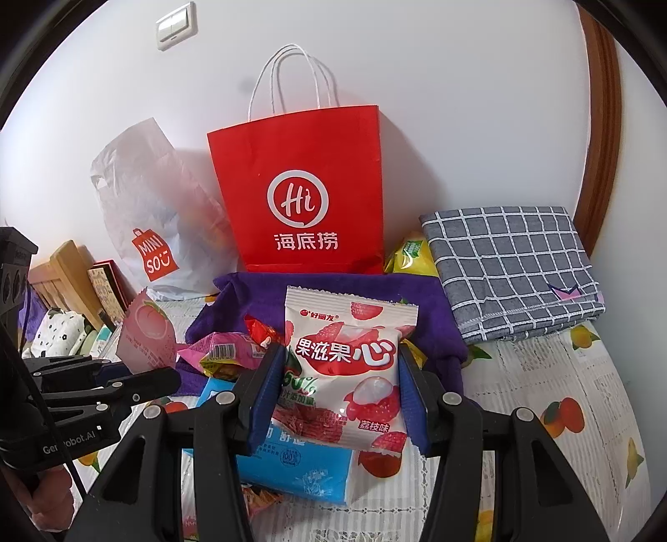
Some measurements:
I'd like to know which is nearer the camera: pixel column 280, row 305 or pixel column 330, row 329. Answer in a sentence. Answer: The nearer one is pixel column 330, row 329.
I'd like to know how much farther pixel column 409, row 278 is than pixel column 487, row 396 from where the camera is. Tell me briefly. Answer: About 5.2 inches further away.
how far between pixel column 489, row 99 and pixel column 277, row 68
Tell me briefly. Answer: Roughly 13.6 inches in a straight line.
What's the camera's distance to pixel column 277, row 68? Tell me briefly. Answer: 11.3 inches.
